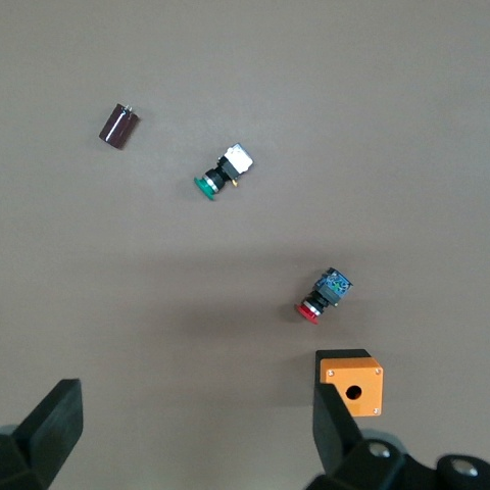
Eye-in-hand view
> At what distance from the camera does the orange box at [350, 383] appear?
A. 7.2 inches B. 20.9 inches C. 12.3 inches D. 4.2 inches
B
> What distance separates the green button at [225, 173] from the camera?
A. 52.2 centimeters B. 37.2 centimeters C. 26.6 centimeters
A
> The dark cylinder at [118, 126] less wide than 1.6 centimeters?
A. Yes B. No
B
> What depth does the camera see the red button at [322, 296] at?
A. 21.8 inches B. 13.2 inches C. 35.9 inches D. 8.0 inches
A
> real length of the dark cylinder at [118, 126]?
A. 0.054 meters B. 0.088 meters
A
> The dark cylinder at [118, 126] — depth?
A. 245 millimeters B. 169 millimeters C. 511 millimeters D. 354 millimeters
C
